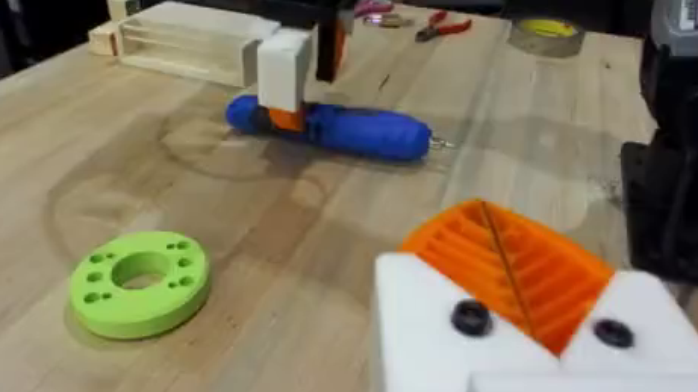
(1) The spot at 165,183 is how far from the camera?
[A] 492 mm
[B] 909 mm
Solution: [A] 492 mm
(2) The spot at 217,38 is how far from the camera?
[A] 469 mm
[B] 334 mm
[C] 238 mm
[D] 659 mm
Solution: [D] 659 mm
(3) The spot at 233,332 is how far from the camera?
[A] 107 mm
[B] 160 mm
[C] 357 mm
[D] 239 mm
Solution: [C] 357 mm
(4) The spot at 221,64 is how far from the camera?
[A] 333 mm
[B] 664 mm
[C] 470 mm
[D] 938 mm
Solution: [B] 664 mm
